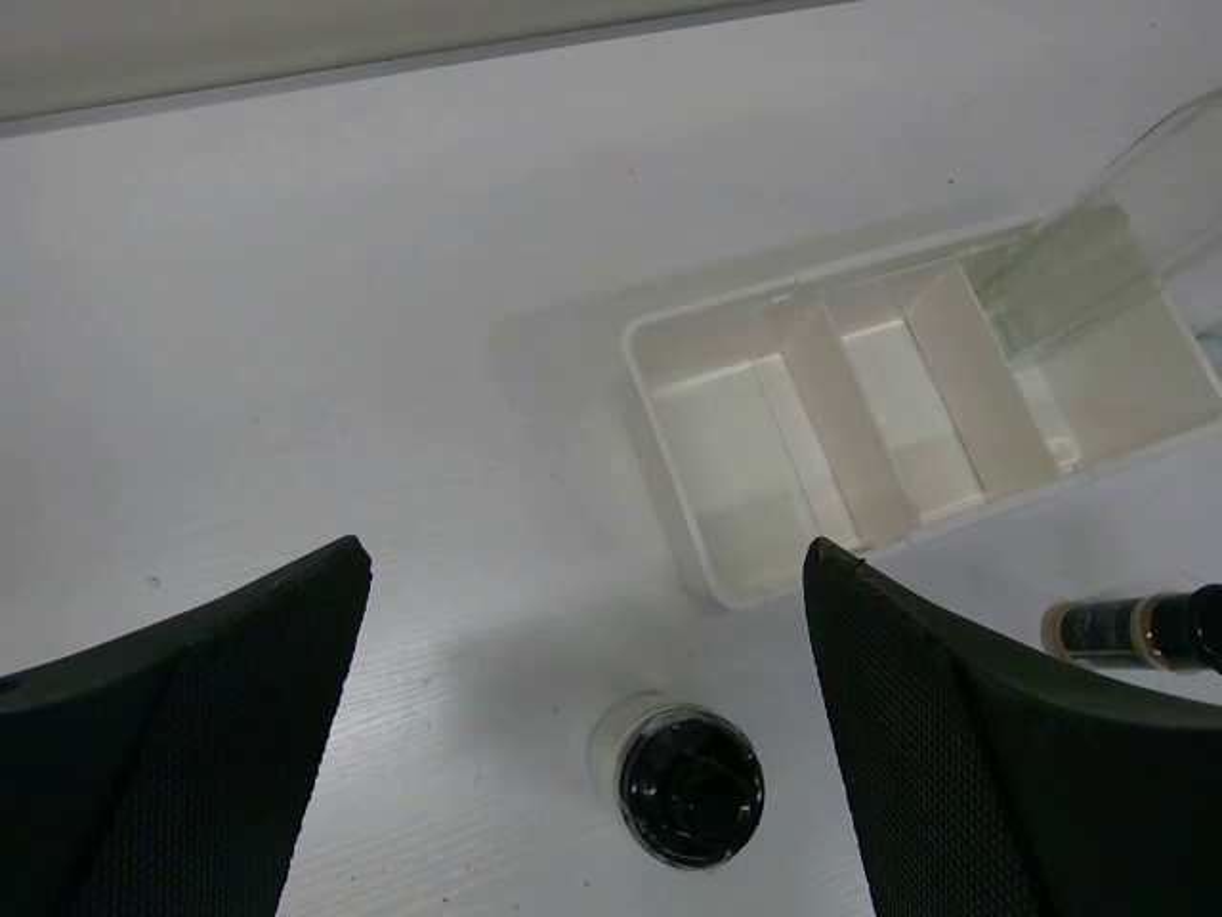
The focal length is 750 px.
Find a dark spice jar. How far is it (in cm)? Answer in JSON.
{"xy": [1169, 631], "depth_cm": 35.0}
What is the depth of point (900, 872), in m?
0.10
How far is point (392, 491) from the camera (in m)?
0.41
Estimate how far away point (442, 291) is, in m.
0.45
